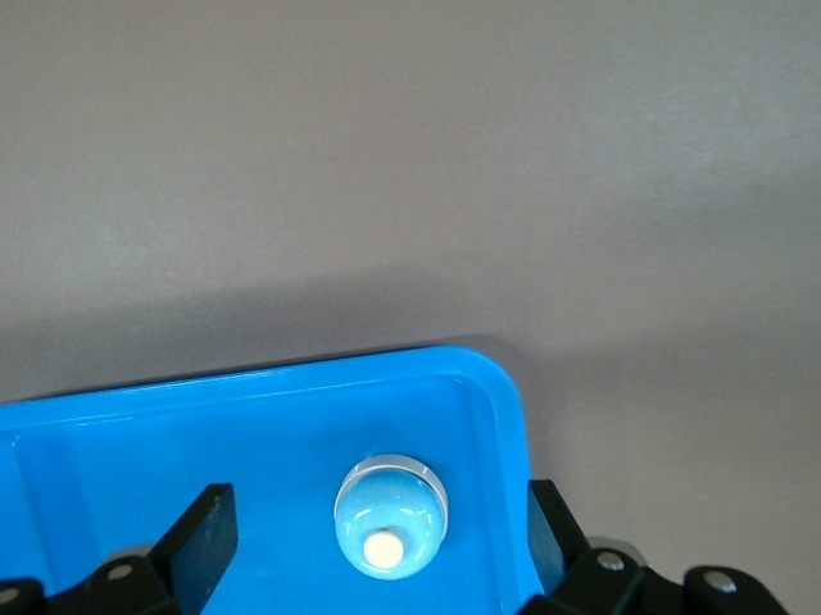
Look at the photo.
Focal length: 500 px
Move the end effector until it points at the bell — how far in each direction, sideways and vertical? Roughly 1 mm to the right and 55 mm down.
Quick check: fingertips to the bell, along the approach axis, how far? Looks like 81 mm.
